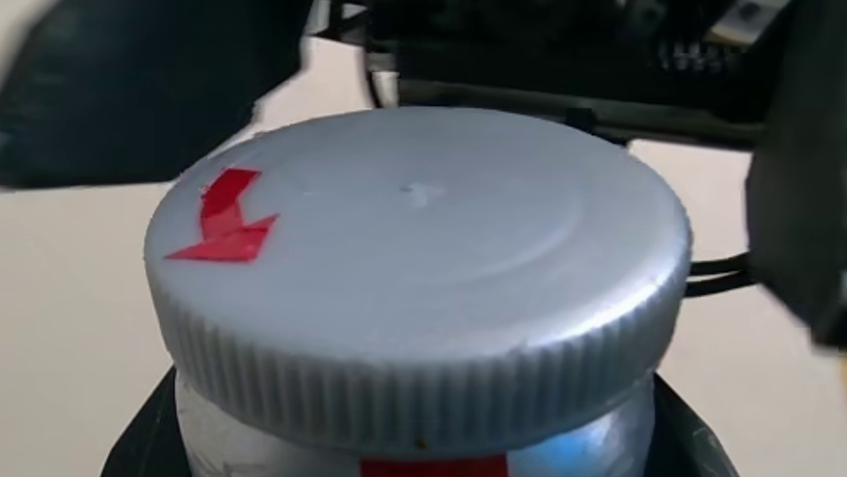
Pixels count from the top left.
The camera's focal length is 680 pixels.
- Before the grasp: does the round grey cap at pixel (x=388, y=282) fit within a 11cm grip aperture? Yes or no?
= yes
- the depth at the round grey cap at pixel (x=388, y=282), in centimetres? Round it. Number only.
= 6
